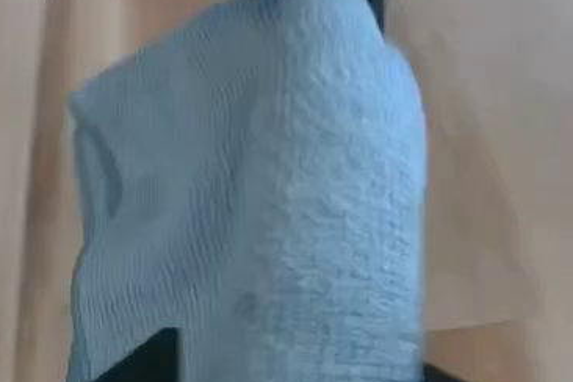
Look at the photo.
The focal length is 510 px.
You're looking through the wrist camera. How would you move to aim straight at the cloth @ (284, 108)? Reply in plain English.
0 centimetres to the right and 5 centimetres up to line up with the cloth @ (284, 108).

